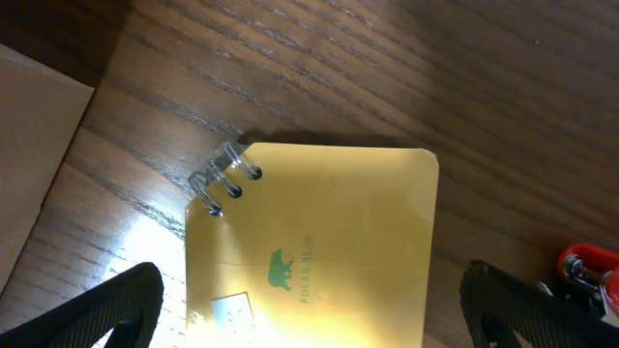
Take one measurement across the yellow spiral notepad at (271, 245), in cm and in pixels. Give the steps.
True size: about 8.2 cm
Endpoints: (185, 245), (430, 245)
Size in the image = 430 - 185 = 245 px
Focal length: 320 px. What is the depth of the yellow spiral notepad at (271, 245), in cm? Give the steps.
Depth = focal length * true size / size in the image = 320 * 8.2 / 245 = 10.7 cm
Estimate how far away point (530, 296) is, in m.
0.07
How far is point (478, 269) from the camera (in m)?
0.09
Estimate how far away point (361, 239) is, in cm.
10.3
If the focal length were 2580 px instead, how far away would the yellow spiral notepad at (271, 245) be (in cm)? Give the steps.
Depth = focal length * true size / size in the image = 2580 * 8.2 / 245 = 86.4 cm
